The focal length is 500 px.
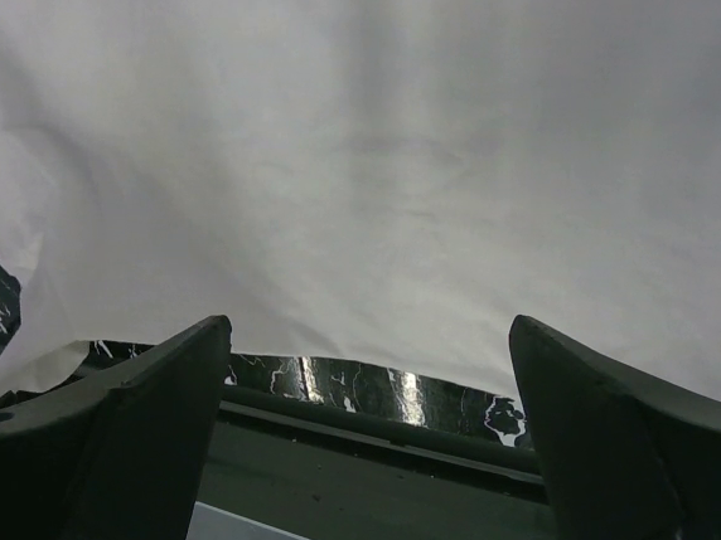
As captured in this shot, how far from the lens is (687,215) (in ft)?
0.651

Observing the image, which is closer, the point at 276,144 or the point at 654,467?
the point at 654,467

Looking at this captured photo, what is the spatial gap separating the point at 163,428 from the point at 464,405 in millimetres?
223

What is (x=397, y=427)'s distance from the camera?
32.8 cm

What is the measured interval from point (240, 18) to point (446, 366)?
213 millimetres

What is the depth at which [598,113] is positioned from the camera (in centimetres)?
19.4

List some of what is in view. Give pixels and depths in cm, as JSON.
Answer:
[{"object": "white shirt", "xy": [369, 146], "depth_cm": 24.0}]

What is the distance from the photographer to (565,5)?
182mm

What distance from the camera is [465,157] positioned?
22.4 centimetres

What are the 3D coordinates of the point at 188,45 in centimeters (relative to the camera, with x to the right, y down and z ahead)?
(-8.9, -11.5, 25.4)

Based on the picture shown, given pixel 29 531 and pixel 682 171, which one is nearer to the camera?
pixel 29 531

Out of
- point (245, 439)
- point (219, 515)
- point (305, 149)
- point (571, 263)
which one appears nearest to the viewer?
point (571, 263)

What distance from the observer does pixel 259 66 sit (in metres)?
0.243

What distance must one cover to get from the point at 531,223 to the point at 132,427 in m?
0.188

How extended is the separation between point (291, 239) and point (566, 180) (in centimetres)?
15.1

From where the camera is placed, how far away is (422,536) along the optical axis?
14.44 inches

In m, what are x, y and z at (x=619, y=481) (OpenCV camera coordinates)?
(0.045, 0.037, 0.084)

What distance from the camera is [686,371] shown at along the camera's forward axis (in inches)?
9.07
